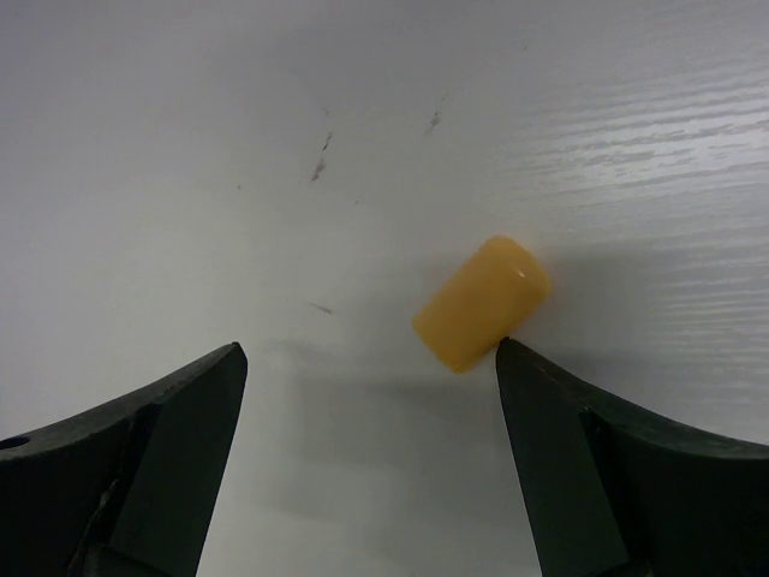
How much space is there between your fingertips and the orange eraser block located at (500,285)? Right now, the orange eraser block located at (500,285) is 4.5 centimetres from the gripper tips.
